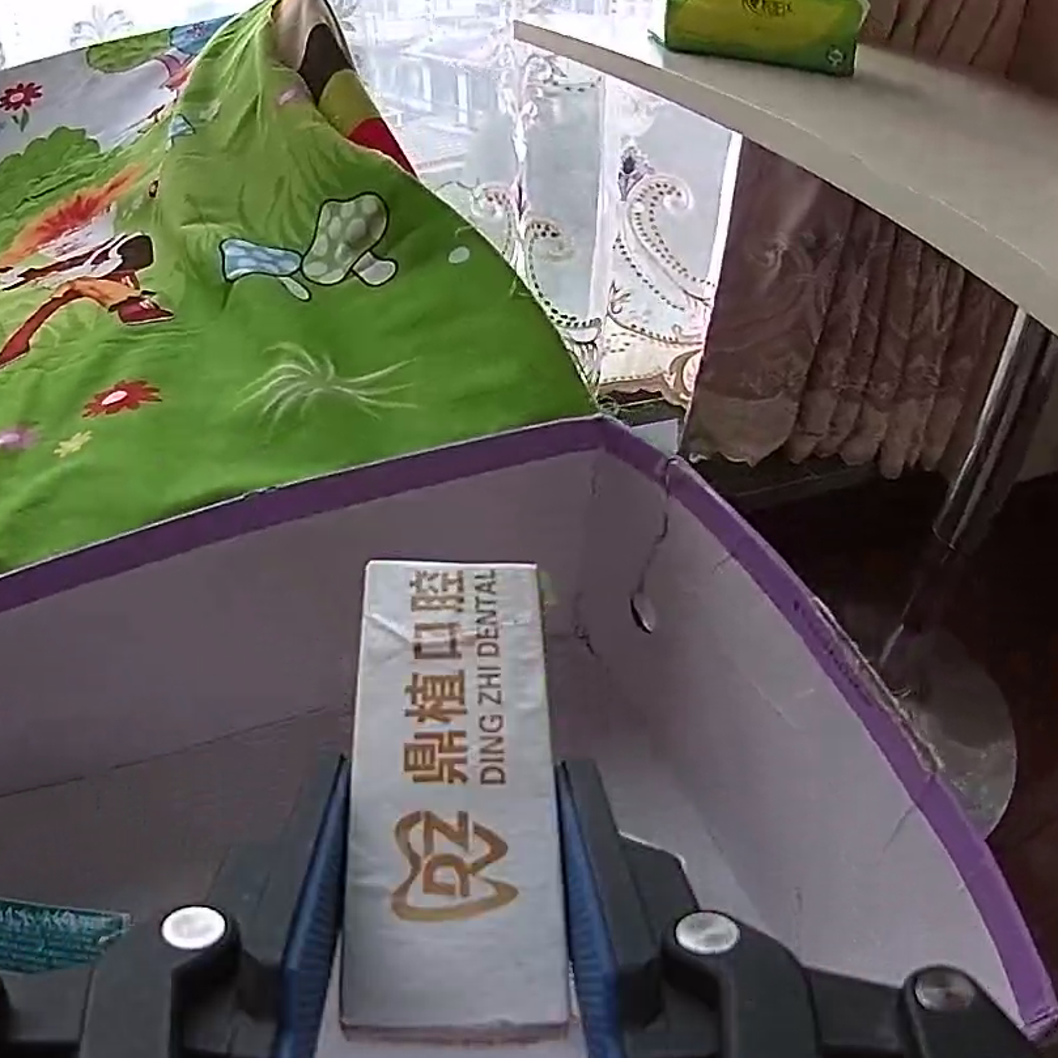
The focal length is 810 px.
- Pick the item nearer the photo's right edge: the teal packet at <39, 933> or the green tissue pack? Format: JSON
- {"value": "the green tissue pack"}
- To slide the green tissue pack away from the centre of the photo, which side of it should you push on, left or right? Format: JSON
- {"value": "left"}
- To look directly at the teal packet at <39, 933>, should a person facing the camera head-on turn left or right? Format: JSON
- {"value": "right"}
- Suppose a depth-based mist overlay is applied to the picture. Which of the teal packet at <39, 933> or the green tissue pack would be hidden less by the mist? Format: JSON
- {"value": "the teal packet"}
